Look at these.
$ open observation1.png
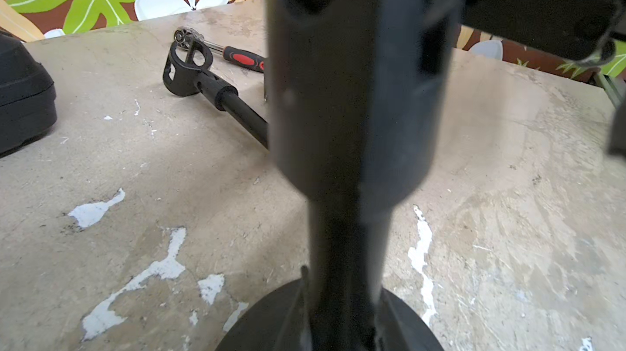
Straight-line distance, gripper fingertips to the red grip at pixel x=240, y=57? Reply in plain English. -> Measured at the fingertips, my distance to the red grip at pixel x=240, y=57 is 33.7 cm.
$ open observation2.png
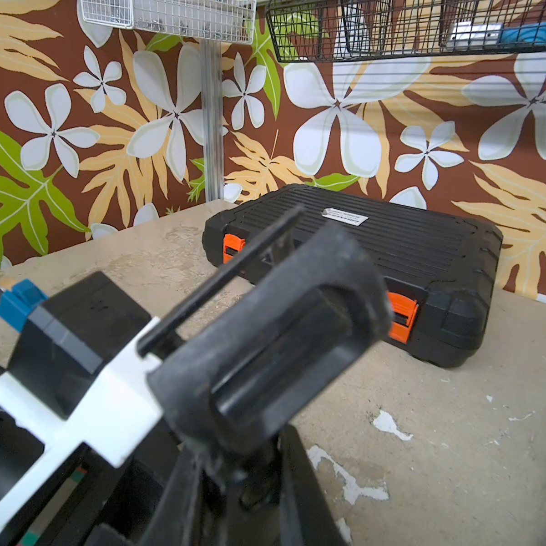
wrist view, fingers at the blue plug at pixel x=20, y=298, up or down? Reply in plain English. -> For the jaws to point directly at the blue plug at pixel x=20, y=298, the camera frame direction is up.
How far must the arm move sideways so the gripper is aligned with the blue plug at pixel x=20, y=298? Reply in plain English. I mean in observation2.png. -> The arm's lateral step to align the jaws with the blue plug at pixel x=20, y=298 is 7.0 cm to the left.
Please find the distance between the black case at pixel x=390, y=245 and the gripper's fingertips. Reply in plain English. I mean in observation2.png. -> The distance from the fingertips to the black case at pixel x=390, y=245 is 36.5 cm.
